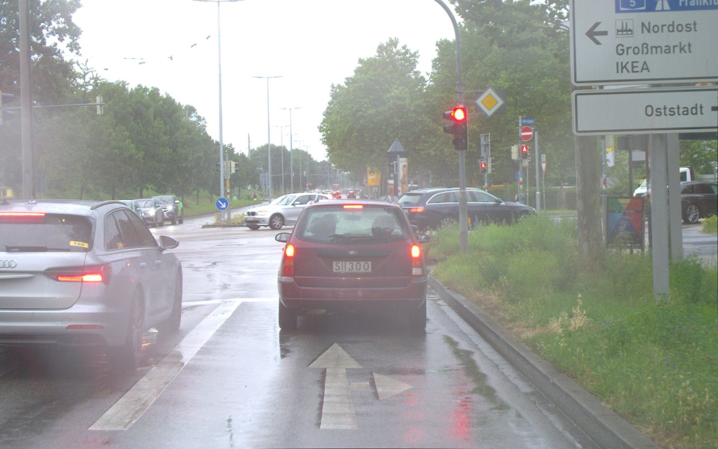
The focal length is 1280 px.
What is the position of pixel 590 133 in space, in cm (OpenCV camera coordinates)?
(262, -97, 1439)

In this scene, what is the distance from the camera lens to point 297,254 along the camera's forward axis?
13.7 metres

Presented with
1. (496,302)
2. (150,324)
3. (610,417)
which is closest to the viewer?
(610,417)

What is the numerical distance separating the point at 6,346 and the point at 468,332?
5.84 metres

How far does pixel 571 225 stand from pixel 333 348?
340cm

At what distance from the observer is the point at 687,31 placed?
14.2 meters

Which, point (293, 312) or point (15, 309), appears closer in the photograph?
point (15, 309)

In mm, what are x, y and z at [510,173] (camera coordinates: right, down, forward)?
(1750, -526, 14608)

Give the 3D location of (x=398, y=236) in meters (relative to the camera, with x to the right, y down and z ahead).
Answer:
(0.48, 0.18, 14.58)

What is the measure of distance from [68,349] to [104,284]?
602 mm

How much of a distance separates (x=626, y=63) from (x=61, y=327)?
23.7ft

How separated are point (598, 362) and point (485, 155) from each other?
17.3 feet

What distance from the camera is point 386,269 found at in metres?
13.7

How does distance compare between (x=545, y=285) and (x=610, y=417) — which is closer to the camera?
(x=610, y=417)

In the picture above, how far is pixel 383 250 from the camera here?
13773 millimetres

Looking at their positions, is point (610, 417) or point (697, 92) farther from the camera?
point (697, 92)

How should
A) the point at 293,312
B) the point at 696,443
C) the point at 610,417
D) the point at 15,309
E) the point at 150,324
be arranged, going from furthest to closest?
the point at 293,312 > the point at 150,324 > the point at 15,309 > the point at 610,417 > the point at 696,443

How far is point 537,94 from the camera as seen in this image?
14.6 m

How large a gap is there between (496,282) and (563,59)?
13.0 feet

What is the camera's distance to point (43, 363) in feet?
33.9

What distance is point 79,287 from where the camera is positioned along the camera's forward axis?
10.4 meters

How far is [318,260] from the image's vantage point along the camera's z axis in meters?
13.8

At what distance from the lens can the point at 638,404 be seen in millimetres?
8081
